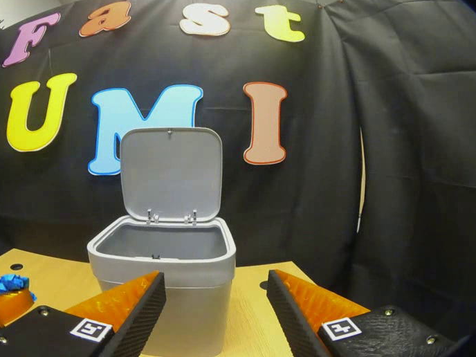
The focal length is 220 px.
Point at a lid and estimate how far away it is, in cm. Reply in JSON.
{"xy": [169, 156], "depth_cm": 37.9}
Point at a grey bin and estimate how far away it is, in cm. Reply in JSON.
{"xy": [173, 239], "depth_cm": 41.1}
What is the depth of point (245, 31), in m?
0.610
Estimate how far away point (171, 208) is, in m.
0.407
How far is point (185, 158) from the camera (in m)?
0.383
